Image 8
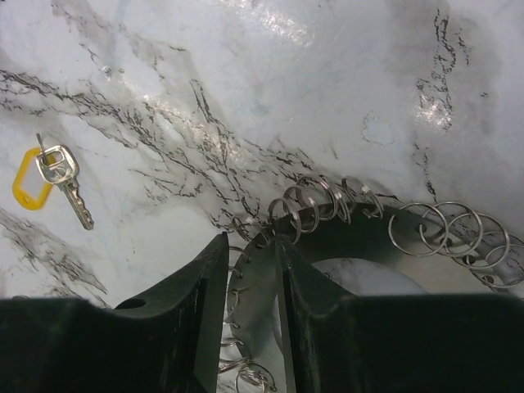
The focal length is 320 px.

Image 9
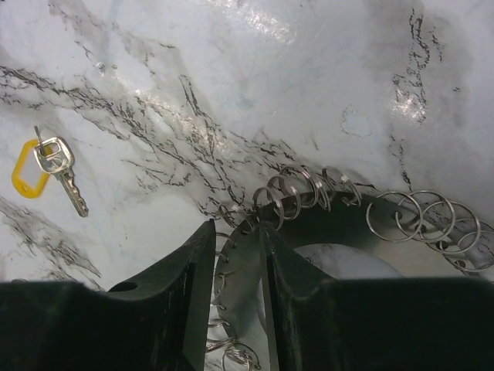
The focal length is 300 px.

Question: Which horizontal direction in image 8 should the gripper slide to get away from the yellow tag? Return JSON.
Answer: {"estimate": "right"}

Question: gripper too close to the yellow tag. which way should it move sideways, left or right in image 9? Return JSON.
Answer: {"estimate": "right"}

